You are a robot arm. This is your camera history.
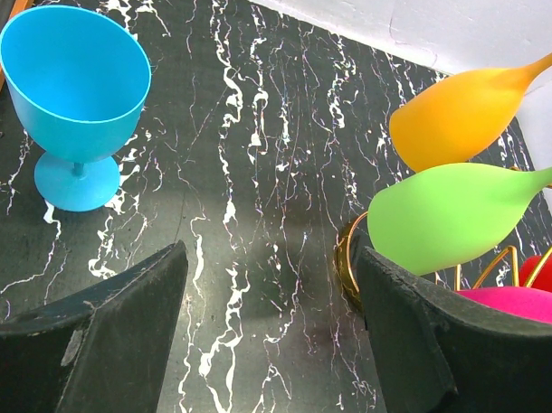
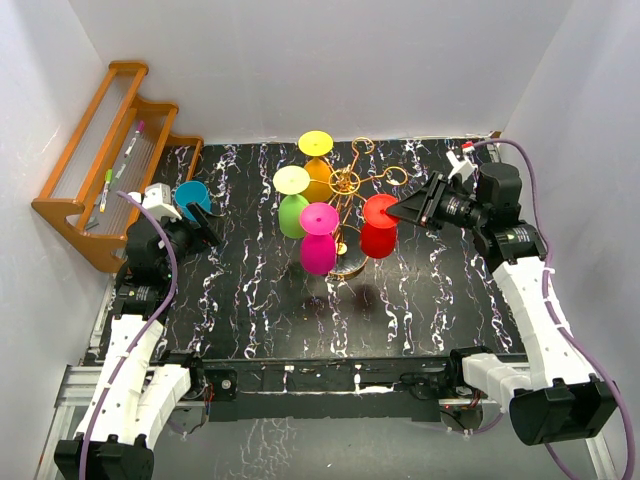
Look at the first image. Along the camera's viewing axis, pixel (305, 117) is 51.4 cm out.
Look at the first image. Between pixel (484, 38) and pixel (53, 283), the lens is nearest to pixel (53, 283).
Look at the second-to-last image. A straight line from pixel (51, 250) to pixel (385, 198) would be 29.4 cm long.
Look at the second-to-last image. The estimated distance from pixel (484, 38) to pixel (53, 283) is 82.8 cm.
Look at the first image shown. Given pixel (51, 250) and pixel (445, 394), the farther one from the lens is pixel (51, 250).
